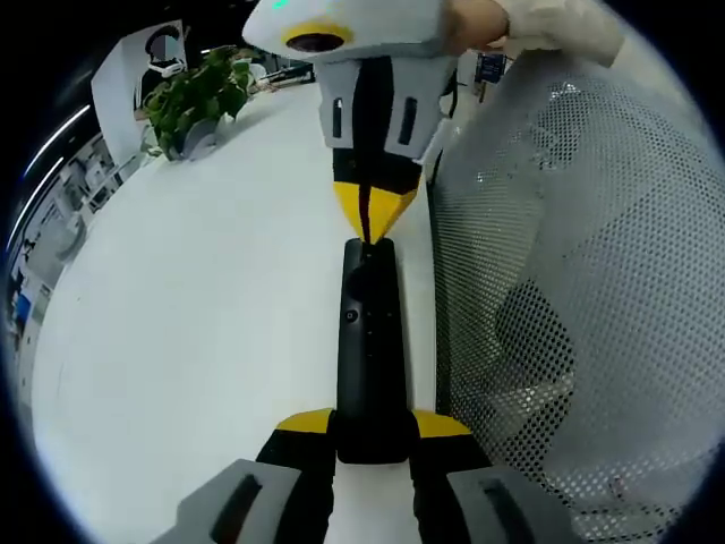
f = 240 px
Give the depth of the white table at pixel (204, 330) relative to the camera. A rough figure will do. 6 inches.
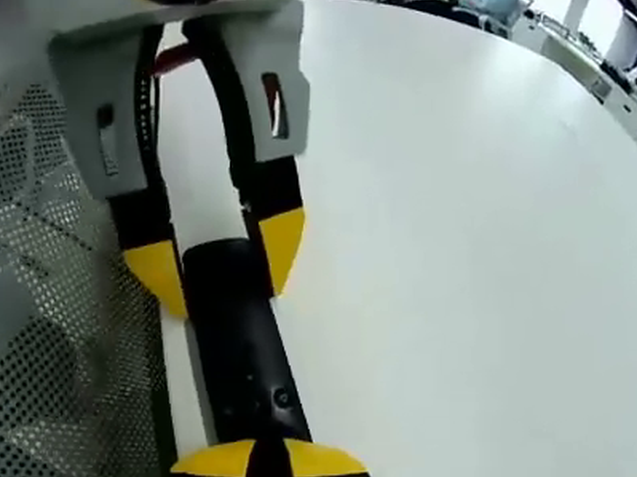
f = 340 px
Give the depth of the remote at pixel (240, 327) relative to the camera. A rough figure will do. 6 inches.
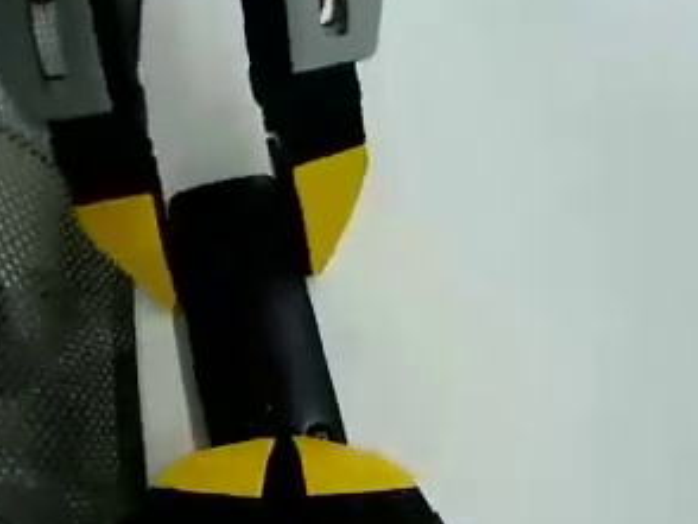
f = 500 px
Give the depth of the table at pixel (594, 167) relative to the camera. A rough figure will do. 8 inches.
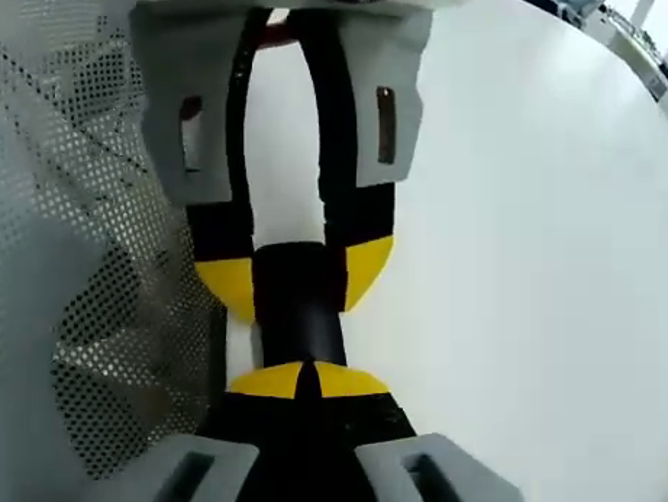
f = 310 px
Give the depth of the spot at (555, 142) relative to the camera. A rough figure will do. 9 inches.
